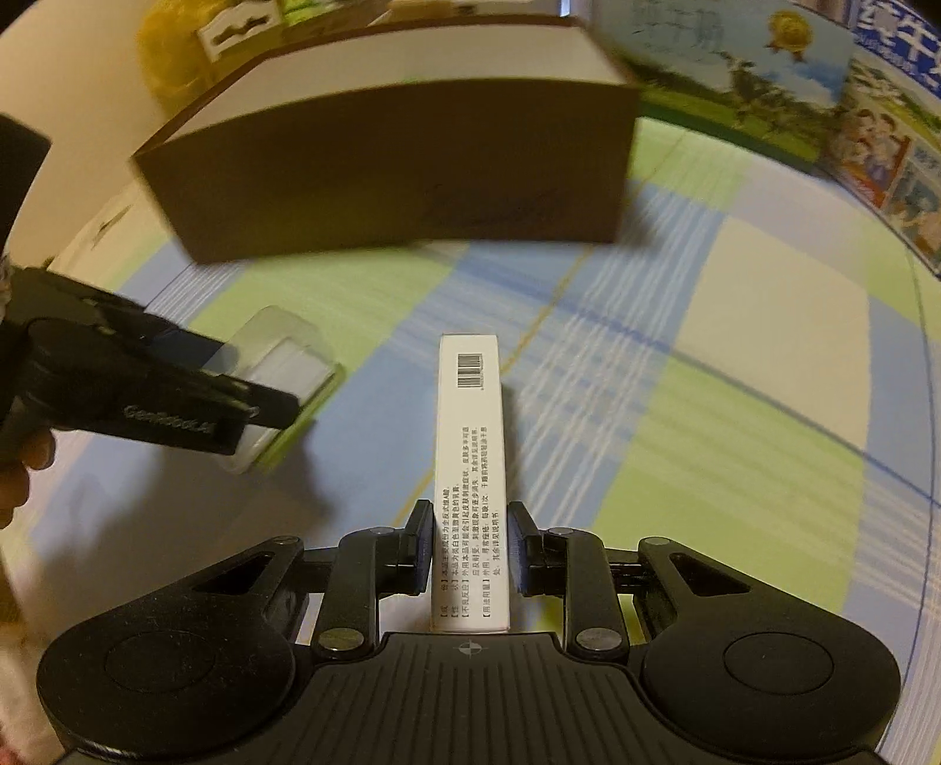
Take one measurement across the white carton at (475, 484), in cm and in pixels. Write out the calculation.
Real span ≈ 2.3 cm
Edges: (434, 484), (506, 484)
Apparent span = 506 − 434 = 72 px
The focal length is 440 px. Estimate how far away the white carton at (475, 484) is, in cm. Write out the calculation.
Depth = focal length × real span ÷ apparent span = 440 × 2.3 ÷ 72 = 14.1 cm
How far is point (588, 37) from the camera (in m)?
0.269
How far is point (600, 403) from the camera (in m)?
0.218
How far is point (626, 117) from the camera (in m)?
0.192
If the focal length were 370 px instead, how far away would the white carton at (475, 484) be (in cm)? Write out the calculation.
Depth = focal length × real span ÷ apparent span = 370 × 2.3 ÷ 72 = 11.8 cm
